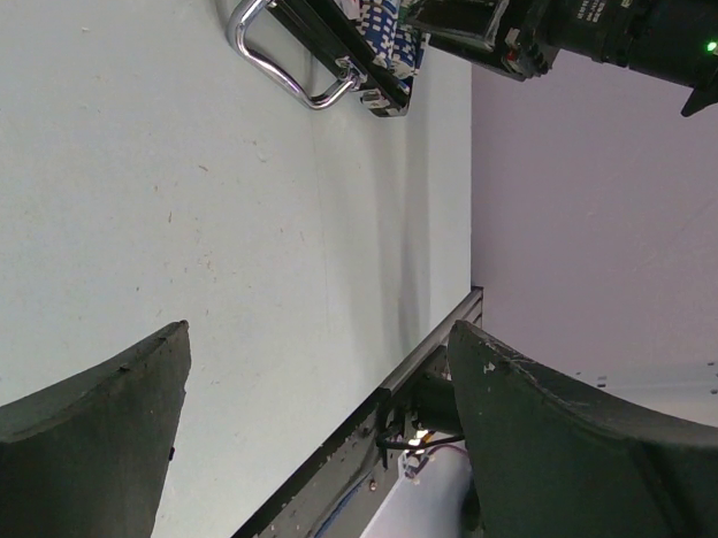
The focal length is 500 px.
the point at (351, 153) depth (from camera) (centimetres): 43.0
the point at (283, 469) → the point at (77, 443) length (centimetres): 32.3
foreground pick, the point at (307, 113) vs the point at (601, 252): point at (307, 113)
